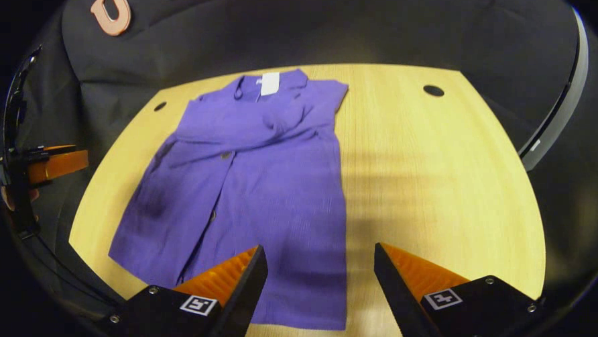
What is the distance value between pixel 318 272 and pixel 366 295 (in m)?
0.066

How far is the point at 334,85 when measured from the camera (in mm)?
465

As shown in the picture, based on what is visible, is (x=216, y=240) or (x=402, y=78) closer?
(x=216, y=240)

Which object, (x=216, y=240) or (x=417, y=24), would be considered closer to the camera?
(x=216, y=240)

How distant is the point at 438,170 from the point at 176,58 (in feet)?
2.622

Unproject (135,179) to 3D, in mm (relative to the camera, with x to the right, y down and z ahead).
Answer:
(-388, 33, 401)

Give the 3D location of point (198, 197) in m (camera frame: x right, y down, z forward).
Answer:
(-0.157, 0.052, 0.310)

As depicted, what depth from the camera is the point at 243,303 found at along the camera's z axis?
90mm

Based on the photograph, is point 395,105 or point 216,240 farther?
point 395,105

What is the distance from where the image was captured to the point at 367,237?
0.246 m

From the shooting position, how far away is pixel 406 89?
1.424 ft

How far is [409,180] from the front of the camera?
0.937ft

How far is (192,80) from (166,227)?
637mm

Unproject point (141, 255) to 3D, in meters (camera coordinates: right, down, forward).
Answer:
(-0.258, 0.160, 0.251)

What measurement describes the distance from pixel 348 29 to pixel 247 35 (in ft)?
0.875

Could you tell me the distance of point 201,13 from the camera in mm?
375

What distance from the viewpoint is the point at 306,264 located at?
23.2 cm

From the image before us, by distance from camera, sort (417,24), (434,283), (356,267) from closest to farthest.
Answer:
(434,283) < (356,267) < (417,24)

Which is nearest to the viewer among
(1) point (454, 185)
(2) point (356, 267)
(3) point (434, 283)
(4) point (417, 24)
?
(3) point (434, 283)

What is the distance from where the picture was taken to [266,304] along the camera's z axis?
20.7 centimetres

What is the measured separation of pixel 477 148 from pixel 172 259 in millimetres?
543

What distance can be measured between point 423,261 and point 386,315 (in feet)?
0.479

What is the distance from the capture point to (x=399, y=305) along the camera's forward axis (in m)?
0.082
